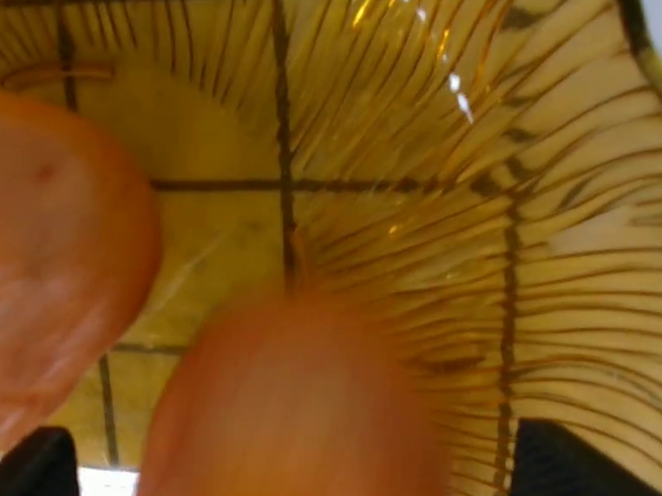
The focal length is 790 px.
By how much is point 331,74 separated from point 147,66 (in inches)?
1.57

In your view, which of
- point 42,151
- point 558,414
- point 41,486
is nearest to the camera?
point 41,486

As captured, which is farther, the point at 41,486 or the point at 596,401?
the point at 596,401

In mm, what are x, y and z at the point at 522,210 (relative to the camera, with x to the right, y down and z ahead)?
(39, -8, 164)

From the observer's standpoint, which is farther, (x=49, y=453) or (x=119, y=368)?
(x=119, y=368)

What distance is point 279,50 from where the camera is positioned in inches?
6.45

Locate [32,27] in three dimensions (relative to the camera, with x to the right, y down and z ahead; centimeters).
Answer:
(-6.5, -4.8, 16.8)

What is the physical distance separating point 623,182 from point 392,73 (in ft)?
0.159

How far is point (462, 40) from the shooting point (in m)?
0.156

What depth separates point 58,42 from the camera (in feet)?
0.553

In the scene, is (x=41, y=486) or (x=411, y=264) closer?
(x=41, y=486)

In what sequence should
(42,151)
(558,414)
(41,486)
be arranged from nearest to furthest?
(41,486) < (42,151) < (558,414)

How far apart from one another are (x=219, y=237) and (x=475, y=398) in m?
0.068

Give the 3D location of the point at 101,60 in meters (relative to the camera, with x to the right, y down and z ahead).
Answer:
(-0.050, -0.041, 0.169)

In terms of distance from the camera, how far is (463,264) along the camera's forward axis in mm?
171

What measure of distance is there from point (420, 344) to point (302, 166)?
1.87 inches

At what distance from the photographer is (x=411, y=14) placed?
0.514ft

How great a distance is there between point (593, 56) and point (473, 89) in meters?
0.022

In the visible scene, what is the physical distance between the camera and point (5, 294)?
0.137 m

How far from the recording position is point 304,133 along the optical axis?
16.9 cm

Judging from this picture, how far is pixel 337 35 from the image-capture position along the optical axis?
0.529 ft

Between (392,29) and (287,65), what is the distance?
0.023 metres

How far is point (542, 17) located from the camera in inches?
5.89
